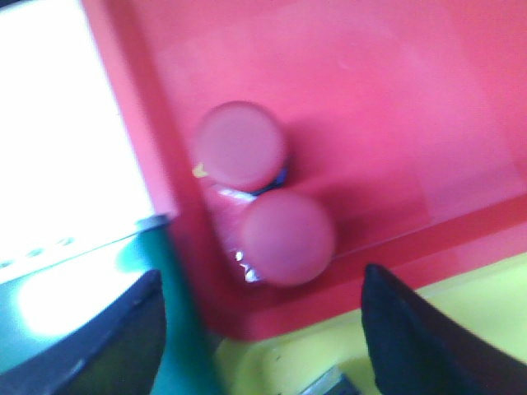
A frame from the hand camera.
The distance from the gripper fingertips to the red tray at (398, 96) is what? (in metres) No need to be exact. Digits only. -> 0.15
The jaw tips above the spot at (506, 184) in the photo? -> no
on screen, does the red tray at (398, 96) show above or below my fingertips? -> above
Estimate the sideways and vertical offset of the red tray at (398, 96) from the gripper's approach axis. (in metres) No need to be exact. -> right: 0.07 / up: 0.04
